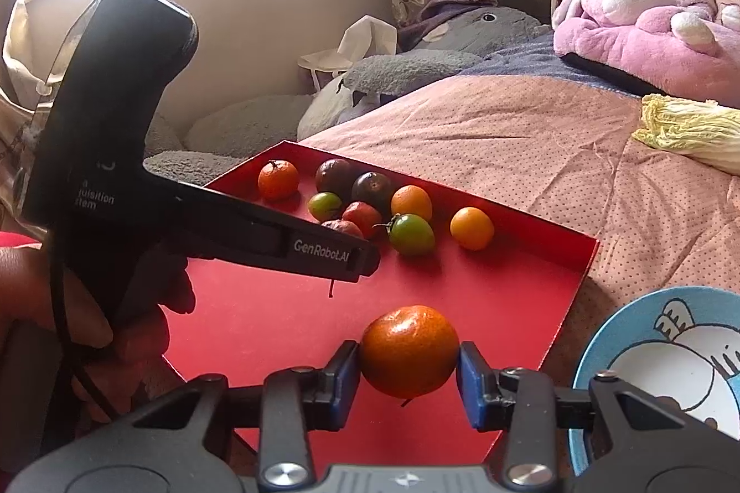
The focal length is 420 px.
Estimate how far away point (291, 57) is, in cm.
125.6
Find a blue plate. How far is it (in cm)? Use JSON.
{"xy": [712, 351], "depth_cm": 22.1}
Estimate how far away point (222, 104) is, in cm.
113.8
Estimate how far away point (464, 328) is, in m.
0.262
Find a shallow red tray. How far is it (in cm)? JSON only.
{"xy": [506, 295], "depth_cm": 28.0}
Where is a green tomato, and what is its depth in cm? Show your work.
Pixel: (410, 235)
Endpoints: (390, 237), (432, 232)
Apparent size = sqrt((432 - 390)^2 + (237 - 232)^2) = 42 px
Real size ≈ 3.2 cm
Distance = focal length * real size / apparent size = 420 * 3.2 / 42 = 32.0 cm
